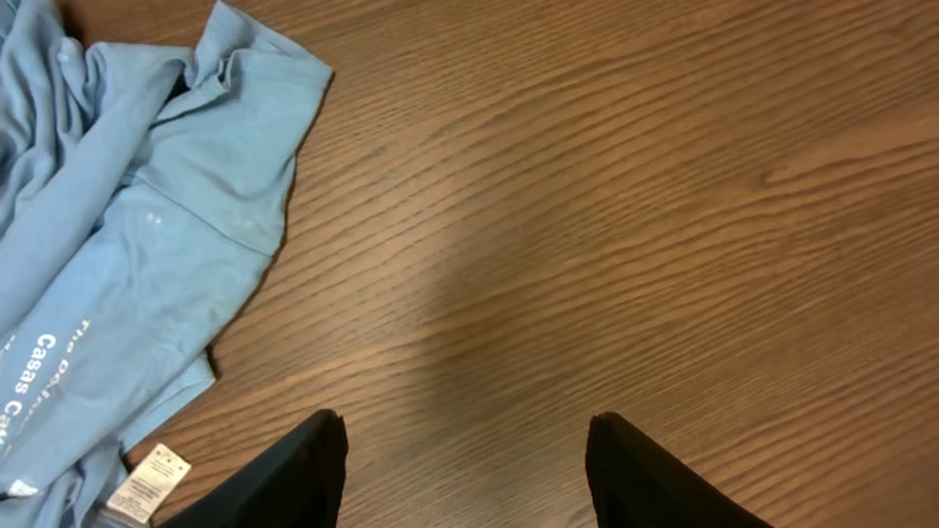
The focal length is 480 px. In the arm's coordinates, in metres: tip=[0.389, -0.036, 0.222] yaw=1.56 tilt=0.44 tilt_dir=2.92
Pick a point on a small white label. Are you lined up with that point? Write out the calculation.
Small white label: pixel (148, 486)
Going straight down, the gripper lands at: (433, 313)
Gap right in the image ≈ -0.187 m
Gap up in the image ≈ -0.114 m
Image right, in the arm's axes = (cos(yaw), sin(yaw)) = (cos(1.56), sin(1.56)) = (0.011, 1.000)
Image up, in the arm's axes = (-sin(yaw), cos(yaw)) = (-1.000, 0.011)
Move = gap right × image right + gap up × image up = -0.187 × (0.011, 1.000) + (-0.114) × (-1.000, 0.011) = (0.112, -0.188) m
Target = tip + move = (0.389, -0.036) + (0.112, -0.188) = (0.501, -0.224) m
Distance to move = √(0.112² + (-0.188)²) = 0.219 m
Lined up (within 0.02 m)? 0.219 ≥ 0.02, so no
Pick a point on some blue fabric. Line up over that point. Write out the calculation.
Blue fabric: pixel (148, 170)
Going straight down, the gripper lands at: (433, 313)
Gap right in the image ≈ -0.182 m
Gap up in the image ≈ 0.091 m
Image right, in the arm's axes = (cos(yaw), sin(yaw)) = (cos(1.56), sin(1.56)) = (0.011, 1.000)
Image up, in the arm's axes = (-sin(yaw), cos(yaw)) = (-1.000, 0.011)
Move = gap right × image right + gap up × image up = -0.182 × (0.011, 1.000) + 0.091 × (-1.000, 0.011) = (-0.093, -0.181) m
Target = tip + move = (0.389, -0.036) + (-0.093, -0.181) = (0.296, -0.217) m
Distance to move = √((-0.093)² + (-0.181)²) = 0.203 m
Lined up already (within 0.02 m)? 0.203 ≥ 0.02, so no
